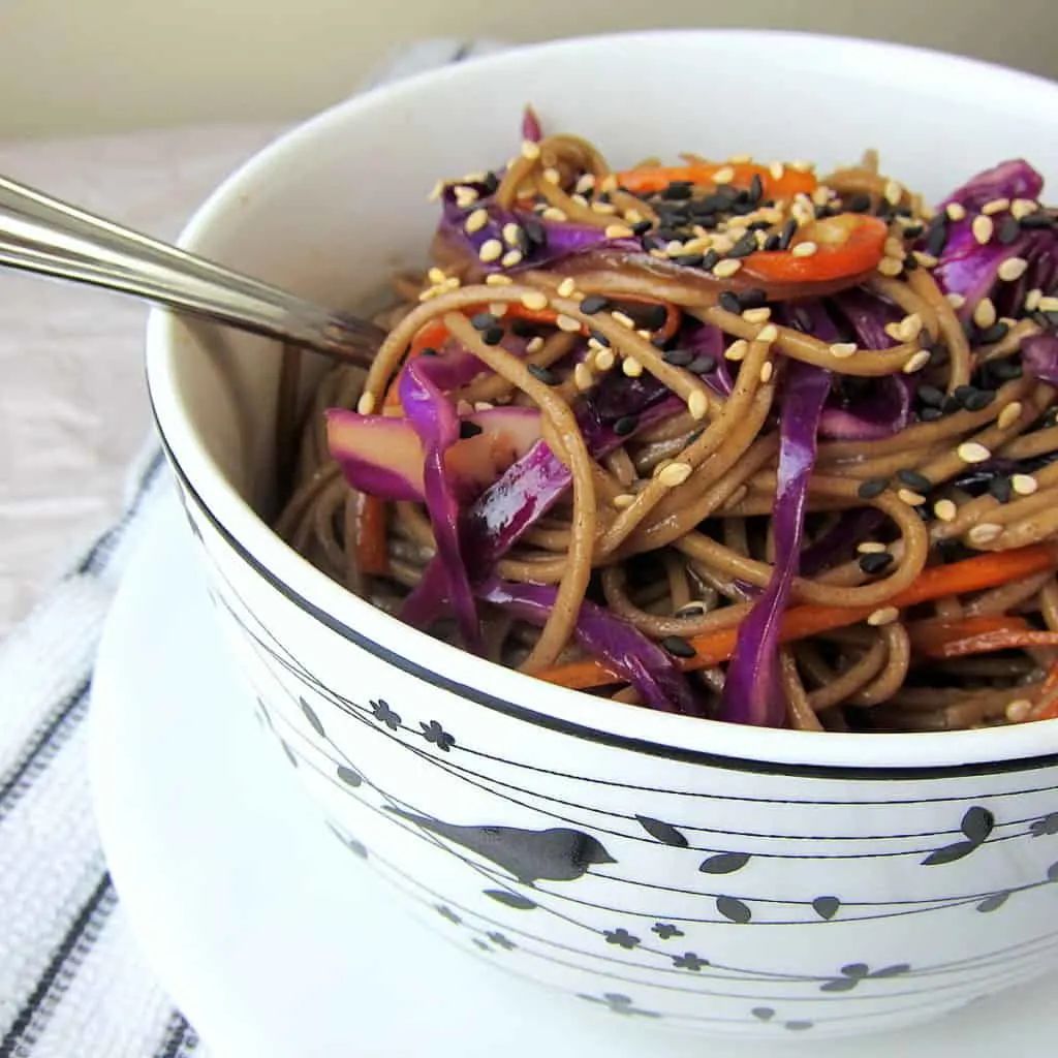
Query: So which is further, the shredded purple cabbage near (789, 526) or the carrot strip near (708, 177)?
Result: the carrot strip
